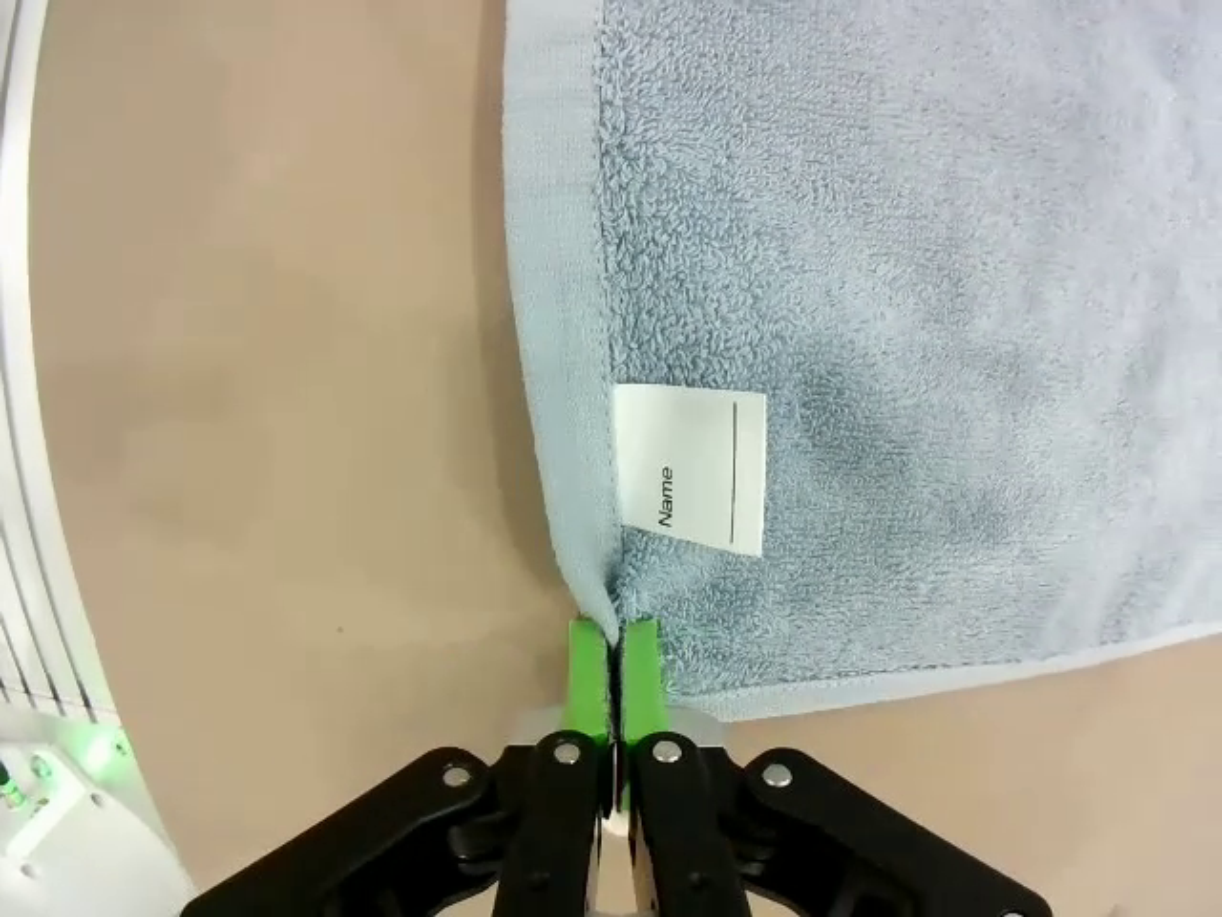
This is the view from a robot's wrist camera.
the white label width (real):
0.031 meters.
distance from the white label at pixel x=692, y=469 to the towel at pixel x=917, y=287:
0.064 meters.
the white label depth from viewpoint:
0.142 meters.
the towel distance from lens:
0.136 meters.
